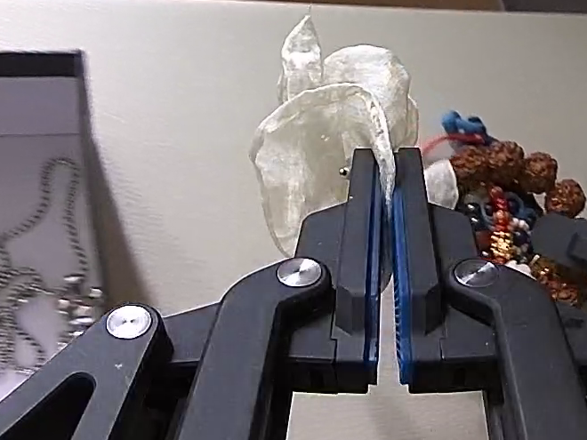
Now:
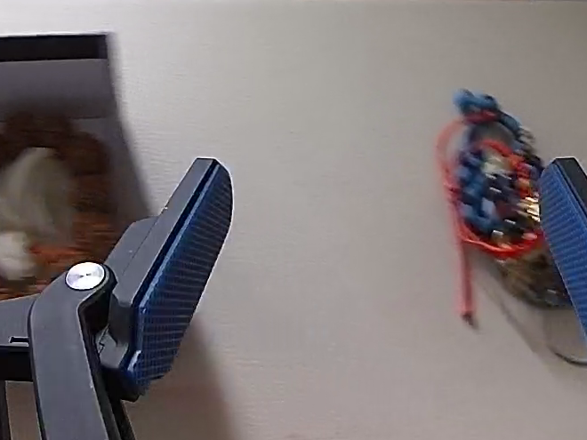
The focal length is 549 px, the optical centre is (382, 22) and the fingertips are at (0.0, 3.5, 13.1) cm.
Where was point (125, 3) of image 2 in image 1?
[94, 5]
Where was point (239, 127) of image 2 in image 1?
[208, 146]
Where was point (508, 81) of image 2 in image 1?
[489, 99]
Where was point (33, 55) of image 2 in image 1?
out of view
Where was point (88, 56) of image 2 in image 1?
[58, 74]
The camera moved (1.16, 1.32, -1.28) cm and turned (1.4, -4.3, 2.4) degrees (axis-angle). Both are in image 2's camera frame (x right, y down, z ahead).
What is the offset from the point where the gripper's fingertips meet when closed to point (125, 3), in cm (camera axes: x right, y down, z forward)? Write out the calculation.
In image 1: (94, 5)
Lens distortion: large, but it has little effect on this depth
Without the rotation = (94, 5) rotated by (-1.4, 4.3, -2.4) degrees = (145, 30)
Shift in y = 30 - 3 = 27 px
Pixels from centre = 30 - 22 = 8 px
Depth = (focal length * move down - pixels from centre * move ahead) / shift = (549 * 1.32 - 8 * (-1.28)) / 27 = (724.68 - (-10.24)) / 27 = 734.92 / 27 = 27.2 cm
Right of the camera ≈ -13.8 cm
Down from the camera ≈ -1.0 cm
Offset = (right, down, depth) - fingertips = (-13.8, -1.0, 27.2) - (0.0, 3.5, 13.1) = (-13.8, -4.5, 14.1) cm
If I closed now, would that point be between the fingertips? no
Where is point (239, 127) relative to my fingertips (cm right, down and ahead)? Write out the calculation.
In image 1: (208, 146)
Lens distortion: small
Without the rotation = (208, 146) rotated by (-1.4, 4.3, -2.4) degrees = (257, 164)
Shift in y = 164 - 127 = 37 px
Pixels from centre = 164 - 22 = 142 px
Depth = (focal length * move down - pixels from centre * move ahead) / shift = (549 * 1.32 - 142 * (-1.28)) / 37 = (724.68 - (-181.76)) / 37 = 906.44 / 37 = 24.5 cm
Right of the camera ≈ -6.6 cm
Down from the camera ≈ 4.9 cm
Offset = (right, down, depth) - fingertips = (-6.6, 4.9, 24.5) - (0.0, 3.5, 13.1) = (-6.6, 1.4, 11.4) cm
If I closed now, would that point be between the fingertips? no
